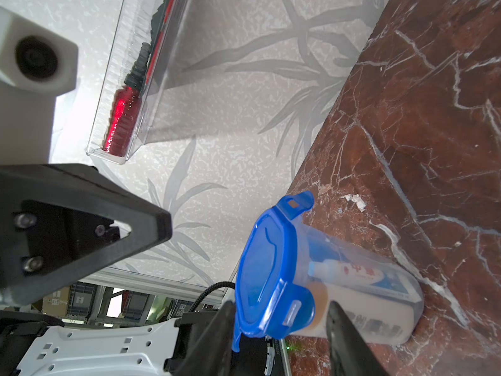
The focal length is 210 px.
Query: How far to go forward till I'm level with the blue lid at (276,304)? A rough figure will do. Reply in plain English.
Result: 2 cm or so.
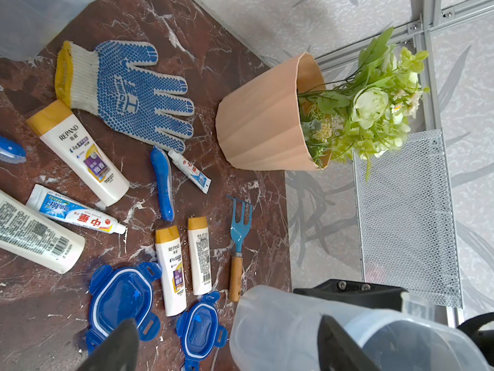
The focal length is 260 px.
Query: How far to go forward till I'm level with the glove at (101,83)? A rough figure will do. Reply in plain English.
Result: 29 cm or so.
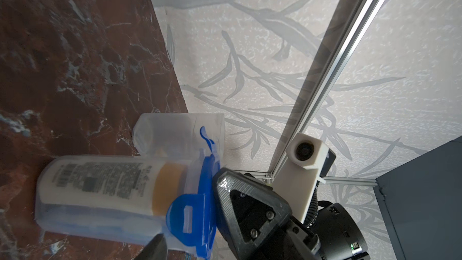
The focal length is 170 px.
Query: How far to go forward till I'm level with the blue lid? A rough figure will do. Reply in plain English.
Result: 2 cm or so.
